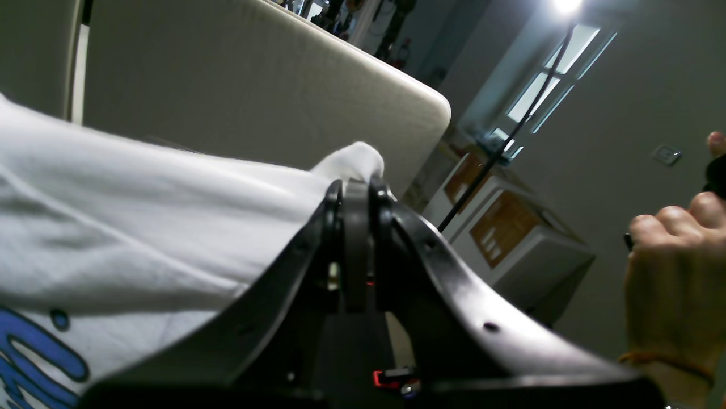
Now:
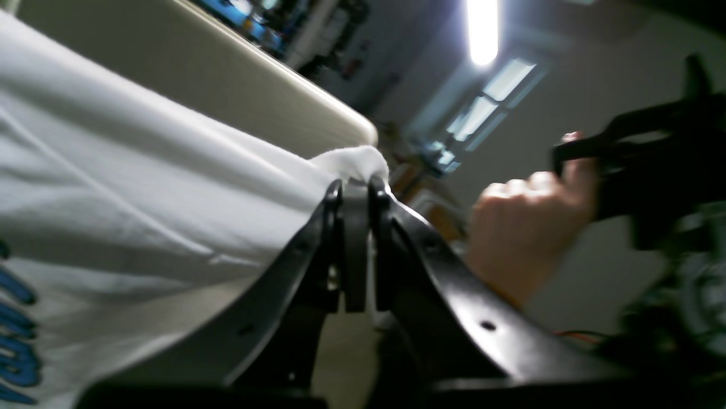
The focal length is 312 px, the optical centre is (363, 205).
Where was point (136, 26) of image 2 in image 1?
[225, 30]
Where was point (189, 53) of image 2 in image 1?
[270, 48]
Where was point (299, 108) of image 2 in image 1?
[374, 88]
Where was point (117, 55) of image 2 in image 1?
[210, 60]
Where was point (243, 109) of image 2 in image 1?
[322, 95]
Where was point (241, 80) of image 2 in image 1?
[318, 67]
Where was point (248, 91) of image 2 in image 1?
[325, 77]
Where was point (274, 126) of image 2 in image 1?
[352, 109]
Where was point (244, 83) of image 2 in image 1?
[321, 69]
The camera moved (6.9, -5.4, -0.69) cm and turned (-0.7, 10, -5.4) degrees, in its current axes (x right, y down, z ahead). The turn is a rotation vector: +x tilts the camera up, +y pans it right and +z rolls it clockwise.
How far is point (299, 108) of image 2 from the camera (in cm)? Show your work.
Same point in image 1: (374, 88)
Lens distortion: small
With the camera's turn undone = (374, 88) rotated by (0.7, -10, 5.4) degrees = (331, 82)
Shift in x = 331 - 299 = 32 px
Pixels from centre = 331 - 363 = -32 px
Depth = (focal length × move right - pixels from centre × move ahead) / shift = (312 × 6.9 - (-32) × (-0.69)) / 32 = (2152.8 - 22.08) / 32 = 2130.72 / 32 = 66.6 cm
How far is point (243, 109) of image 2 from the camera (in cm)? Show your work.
Same point in image 1: (322, 95)
Lens distortion: small
With the camera's turn undone = (322, 95) rotated by (0.7, -10, 5.4) degrees = (276, 80)
Shift in x = 276 - 243 = 33 px
Pixels from centre = 276 - 363 = -87 px
Depth = (focal length × move right - pixels from centre × move ahead) / shift = (312 × 6.9 - (-87) × (-0.69)) / 33 = (2152.8 - 60.03) / 33 = 2092.77 / 33 = 63.4 cm
